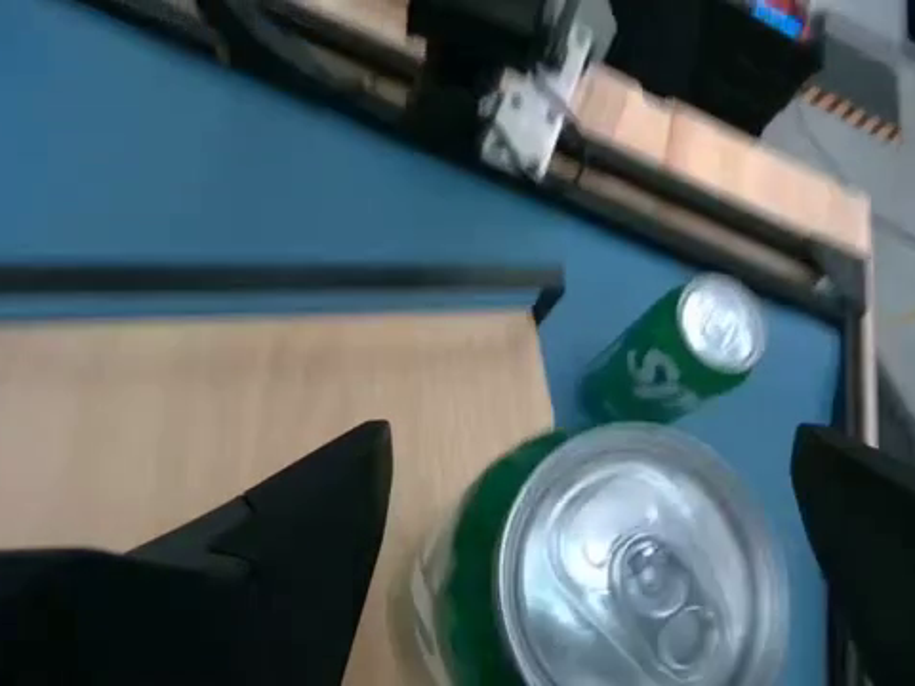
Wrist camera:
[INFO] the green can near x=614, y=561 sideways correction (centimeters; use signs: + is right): +0.2
